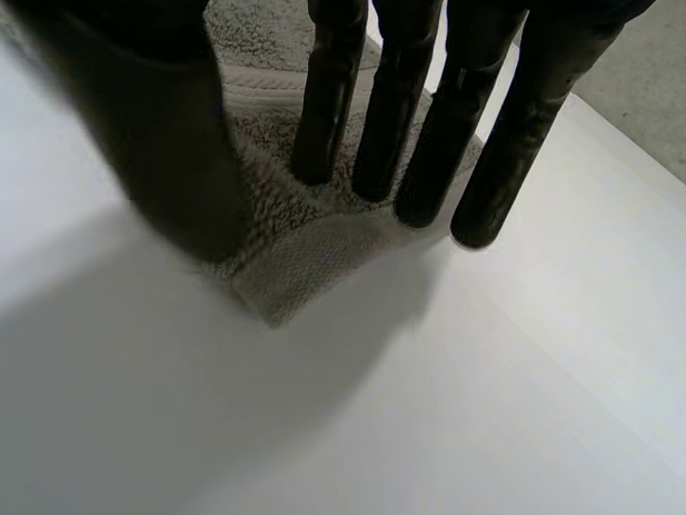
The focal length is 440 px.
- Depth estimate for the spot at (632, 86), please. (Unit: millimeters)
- 571 millimeters
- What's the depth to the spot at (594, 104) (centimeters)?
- 60.1 centimeters
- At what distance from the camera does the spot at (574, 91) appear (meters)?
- 0.608 meters
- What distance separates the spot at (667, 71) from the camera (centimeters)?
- 54.7 centimeters
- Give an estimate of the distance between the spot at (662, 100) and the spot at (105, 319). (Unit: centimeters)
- 68.7 centimeters
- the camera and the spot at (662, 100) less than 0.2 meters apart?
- no
